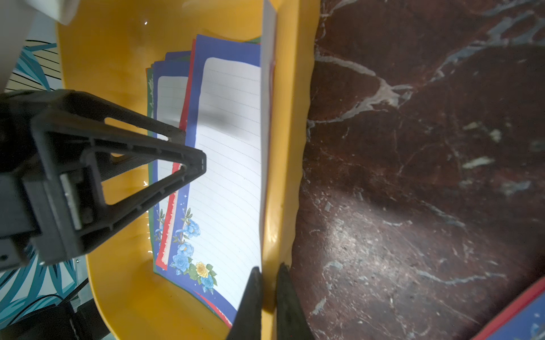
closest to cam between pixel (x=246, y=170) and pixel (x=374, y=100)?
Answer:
Pixel (x=374, y=100).
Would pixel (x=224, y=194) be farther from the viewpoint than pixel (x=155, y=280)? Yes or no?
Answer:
No.
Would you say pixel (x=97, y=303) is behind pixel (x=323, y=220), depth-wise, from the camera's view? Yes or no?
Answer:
Yes.
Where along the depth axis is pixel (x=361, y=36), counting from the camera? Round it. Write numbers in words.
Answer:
Twelve centimetres.
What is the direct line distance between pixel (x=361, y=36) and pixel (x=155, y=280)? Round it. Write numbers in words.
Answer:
Thirty-one centimetres.
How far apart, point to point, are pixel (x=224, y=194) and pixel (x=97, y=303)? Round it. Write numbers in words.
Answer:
Eighteen centimetres.
